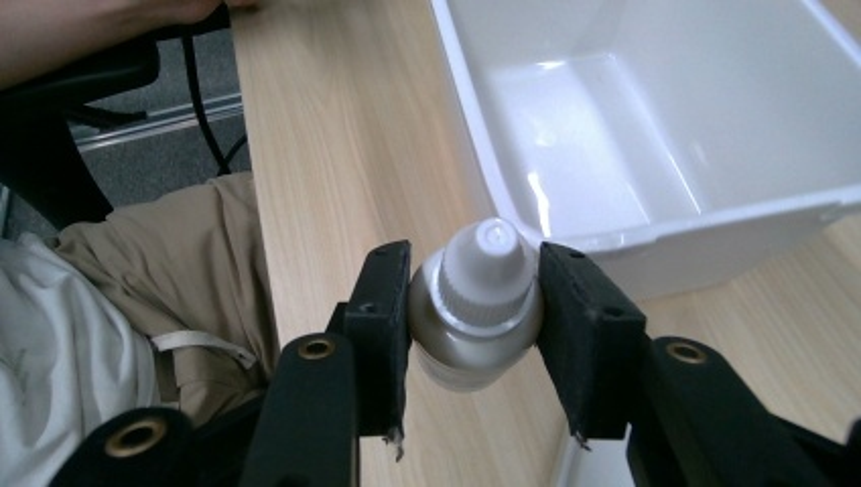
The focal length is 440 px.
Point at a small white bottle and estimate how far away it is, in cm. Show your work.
Location: (474, 313)
Opposite edges: (431, 256), (521, 355)
Span in pixels = √((521 − 431)² + (355 − 256)²) = 134 px
Actual span ≈ 2.8 cm
Distance from the camera = focal length × actual span ÷ span in pixels = 440 × 2.8 ÷ 134 = 9.2 cm
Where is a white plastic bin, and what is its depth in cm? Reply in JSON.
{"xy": [663, 112], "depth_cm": 33.2}
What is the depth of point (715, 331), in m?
0.27
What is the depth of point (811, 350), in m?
0.27
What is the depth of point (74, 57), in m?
0.37
